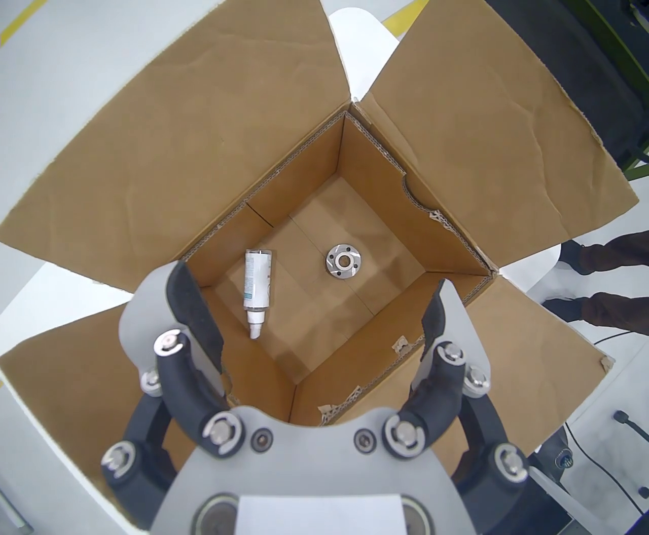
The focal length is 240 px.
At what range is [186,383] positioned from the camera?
0.225ft

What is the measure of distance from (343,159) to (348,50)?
0.510 ft

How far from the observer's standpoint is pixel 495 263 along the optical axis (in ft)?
0.672

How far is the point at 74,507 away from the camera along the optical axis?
331 mm

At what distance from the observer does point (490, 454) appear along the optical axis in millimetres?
63

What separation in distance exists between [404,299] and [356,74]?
0.960ft

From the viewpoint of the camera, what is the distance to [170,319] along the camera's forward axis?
85 millimetres

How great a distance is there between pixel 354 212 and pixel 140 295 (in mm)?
267

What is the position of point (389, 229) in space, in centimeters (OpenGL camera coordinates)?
(9.7, 5.4, -32.0)

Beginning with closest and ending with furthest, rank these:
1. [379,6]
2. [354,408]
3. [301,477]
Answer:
[301,477] < [354,408] < [379,6]

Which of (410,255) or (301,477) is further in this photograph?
(410,255)

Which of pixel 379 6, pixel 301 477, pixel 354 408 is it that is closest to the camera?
pixel 301 477

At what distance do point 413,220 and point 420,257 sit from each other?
0.070 metres

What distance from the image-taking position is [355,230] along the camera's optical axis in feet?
1.041

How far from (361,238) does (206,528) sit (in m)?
0.301

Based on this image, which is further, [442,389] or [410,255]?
[410,255]

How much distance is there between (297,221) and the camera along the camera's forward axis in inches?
12.29

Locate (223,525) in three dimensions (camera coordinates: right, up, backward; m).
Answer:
(-0.019, -0.053, -0.046)

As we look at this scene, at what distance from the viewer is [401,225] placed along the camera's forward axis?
286 mm

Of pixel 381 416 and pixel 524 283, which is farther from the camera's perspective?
pixel 524 283

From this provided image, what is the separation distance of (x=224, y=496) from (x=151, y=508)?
0.023 meters

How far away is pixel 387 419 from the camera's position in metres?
0.061

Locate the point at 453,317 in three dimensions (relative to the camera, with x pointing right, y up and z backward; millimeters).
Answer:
(57, -20, -100)
